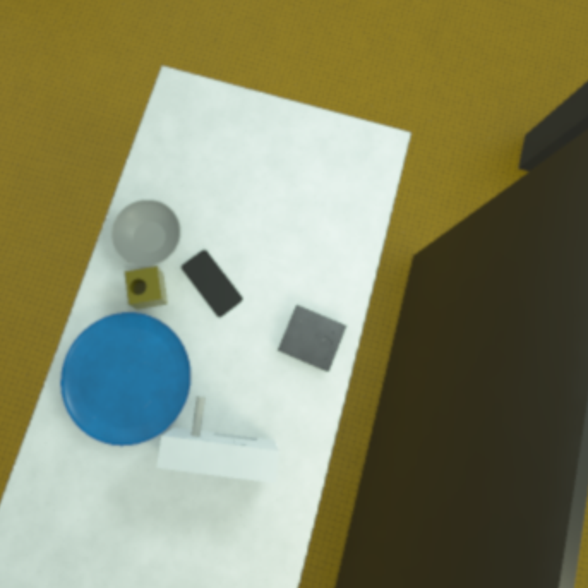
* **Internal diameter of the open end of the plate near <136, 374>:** 26.0 centimeters
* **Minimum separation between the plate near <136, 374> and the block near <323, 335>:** 17.8 centimeters
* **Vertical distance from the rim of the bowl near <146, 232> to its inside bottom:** 3.6 centimeters
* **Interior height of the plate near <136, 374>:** 1.7 centimeters
